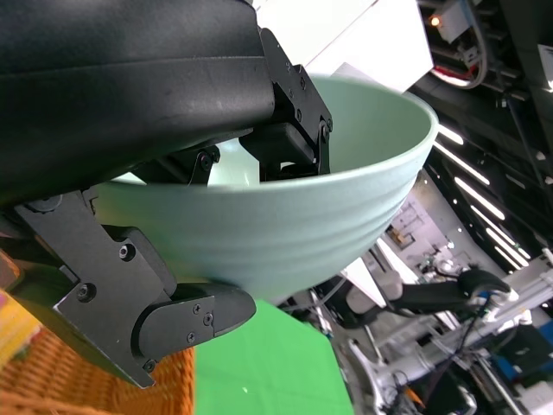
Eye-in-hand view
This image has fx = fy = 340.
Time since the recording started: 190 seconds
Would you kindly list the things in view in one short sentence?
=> In view are a black gripper, a pale green bowl, a wicker basket, a bright green surface and ceiling lights.
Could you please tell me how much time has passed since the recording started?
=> 190 seconds have passed since the recording started.
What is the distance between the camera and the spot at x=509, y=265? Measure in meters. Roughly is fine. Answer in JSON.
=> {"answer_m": 6.1}
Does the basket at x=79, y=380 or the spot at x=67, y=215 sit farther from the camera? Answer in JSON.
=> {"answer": "basket at x=79, y=380"}
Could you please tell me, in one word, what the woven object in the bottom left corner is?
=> Basket
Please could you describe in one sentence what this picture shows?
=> A black robotic gripper has its fingers around the rim of a pale green bowl, with a wicker basket and a bright green surface below and a cluttered indoor workspace behind.
